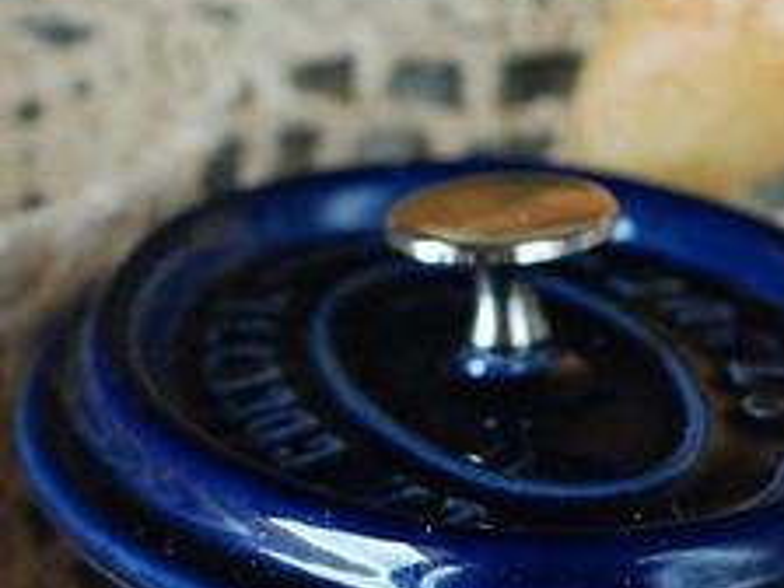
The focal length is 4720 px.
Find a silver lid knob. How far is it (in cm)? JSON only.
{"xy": [502, 250], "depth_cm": 41.6}
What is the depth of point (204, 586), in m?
0.397
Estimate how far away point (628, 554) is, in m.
0.397
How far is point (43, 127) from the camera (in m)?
0.512
